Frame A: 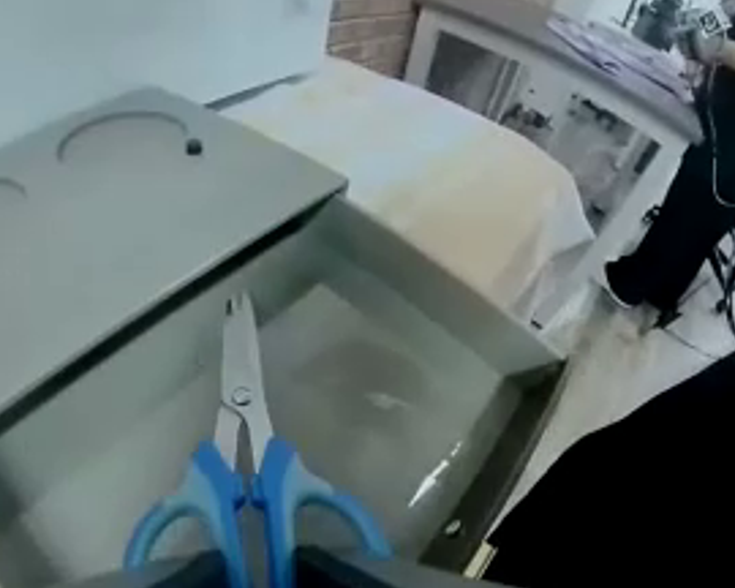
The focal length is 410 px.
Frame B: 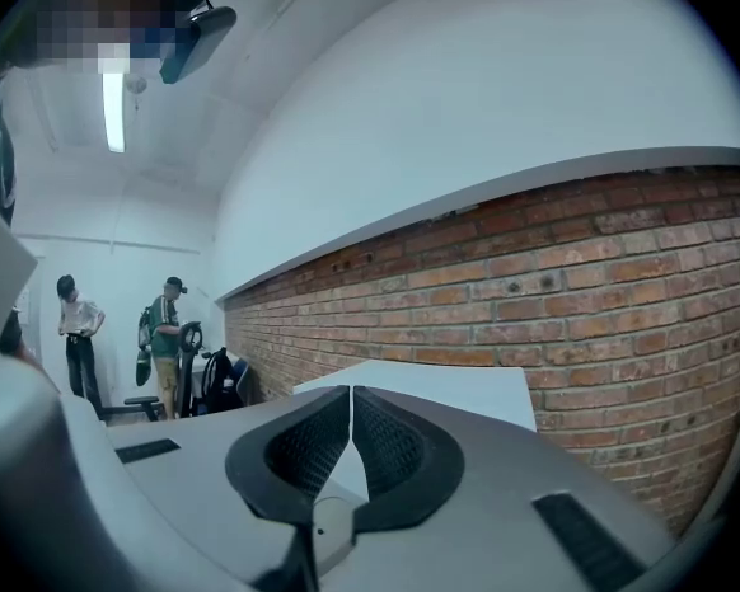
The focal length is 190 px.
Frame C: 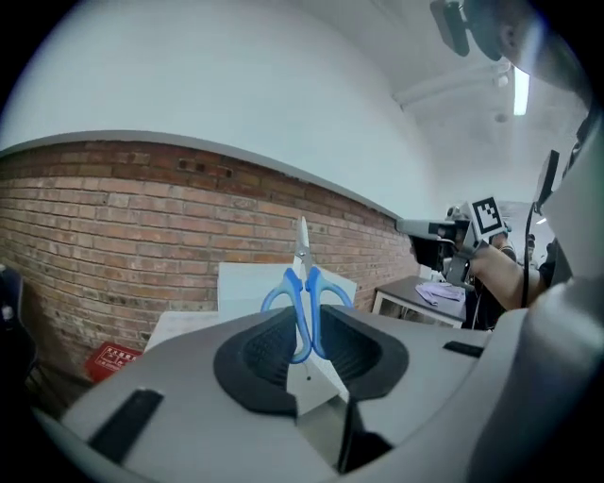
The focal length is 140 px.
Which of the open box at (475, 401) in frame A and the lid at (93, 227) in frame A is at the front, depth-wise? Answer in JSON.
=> {"estimate": "lid"}
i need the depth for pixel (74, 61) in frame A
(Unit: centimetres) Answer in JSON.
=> {"estimate_cm": 22}
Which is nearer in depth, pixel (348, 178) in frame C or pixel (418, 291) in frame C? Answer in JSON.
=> {"estimate": "pixel (348, 178) in frame C"}
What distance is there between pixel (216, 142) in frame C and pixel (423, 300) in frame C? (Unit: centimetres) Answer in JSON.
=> {"estimate_cm": 172}
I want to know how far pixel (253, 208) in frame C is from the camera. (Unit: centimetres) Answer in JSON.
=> {"estimate_cm": 63}
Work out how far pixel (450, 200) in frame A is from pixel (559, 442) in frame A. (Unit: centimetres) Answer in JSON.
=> {"estimate_cm": 113}
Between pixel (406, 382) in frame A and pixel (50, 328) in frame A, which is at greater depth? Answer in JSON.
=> {"estimate": "pixel (406, 382) in frame A"}
